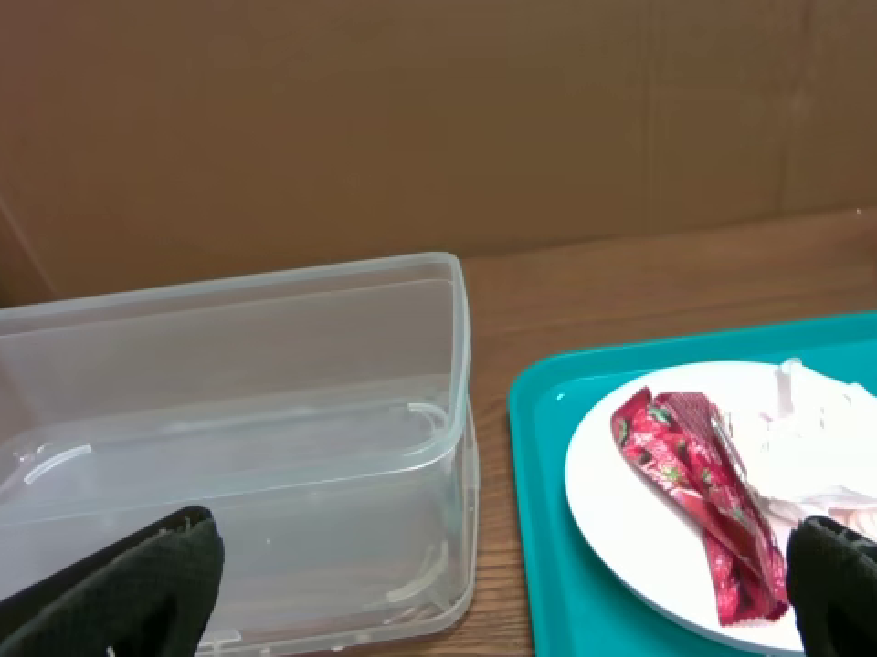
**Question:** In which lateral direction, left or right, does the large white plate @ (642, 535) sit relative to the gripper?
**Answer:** Right.

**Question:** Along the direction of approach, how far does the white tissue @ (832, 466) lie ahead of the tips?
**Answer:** 136 mm.

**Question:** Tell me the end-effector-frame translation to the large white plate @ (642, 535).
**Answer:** Right 64 mm, down 137 mm and forward 137 mm.

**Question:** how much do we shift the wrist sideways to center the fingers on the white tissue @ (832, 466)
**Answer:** Right 143 mm.

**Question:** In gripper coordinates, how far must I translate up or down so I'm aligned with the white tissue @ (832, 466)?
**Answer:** Down 95 mm.

